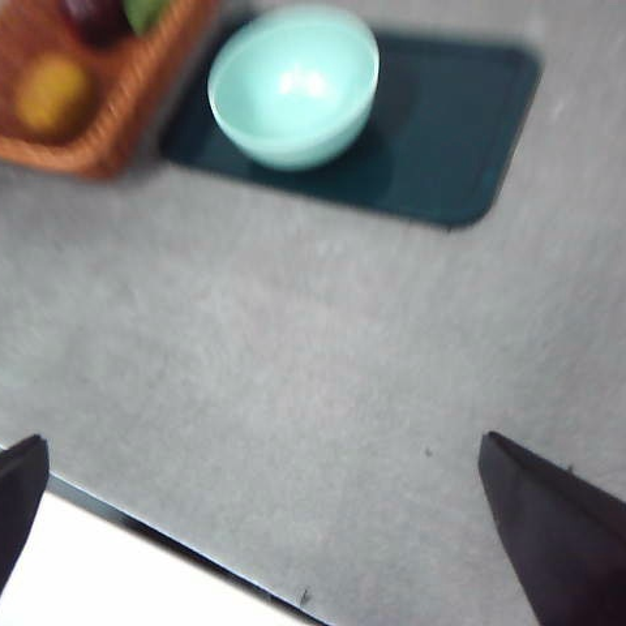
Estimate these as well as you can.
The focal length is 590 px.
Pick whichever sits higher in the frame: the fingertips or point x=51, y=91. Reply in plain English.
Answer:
Point x=51, y=91 is higher in the frame.
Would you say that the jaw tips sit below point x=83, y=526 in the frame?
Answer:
No.
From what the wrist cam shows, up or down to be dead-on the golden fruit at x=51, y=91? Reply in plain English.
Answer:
For the fingers to point right at the golden fruit at x=51, y=91, the wrist-cam view says move up.
